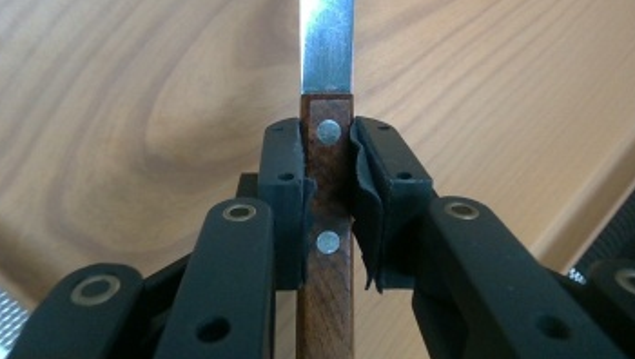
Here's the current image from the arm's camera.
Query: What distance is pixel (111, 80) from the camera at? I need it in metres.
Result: About 0.110 metres
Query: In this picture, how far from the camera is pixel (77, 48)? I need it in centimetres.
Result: About 10.6 centimetres
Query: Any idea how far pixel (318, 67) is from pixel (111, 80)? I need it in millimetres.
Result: About 61 millimetres
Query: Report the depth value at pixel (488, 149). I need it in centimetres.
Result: About 16.6 centimetres
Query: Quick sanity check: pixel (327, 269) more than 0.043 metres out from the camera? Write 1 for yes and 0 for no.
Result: 1
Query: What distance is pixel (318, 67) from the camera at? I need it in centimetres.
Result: About 9.6 centimetres
